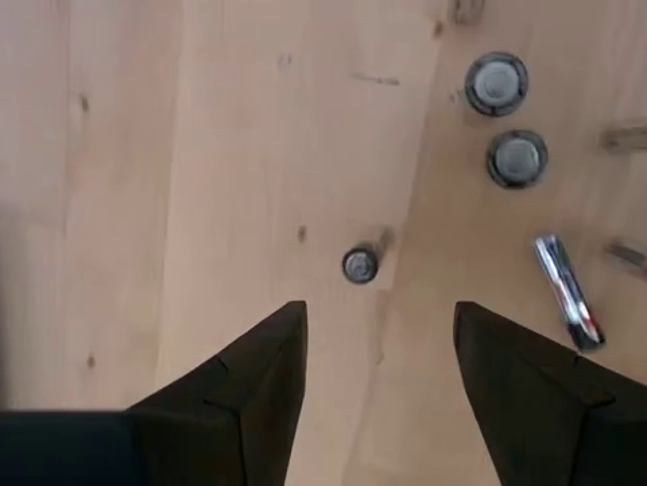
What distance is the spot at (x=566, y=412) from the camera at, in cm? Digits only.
6.0

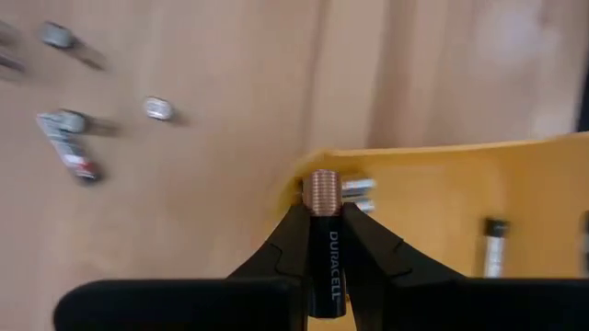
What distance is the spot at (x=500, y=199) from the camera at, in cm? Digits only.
22.6

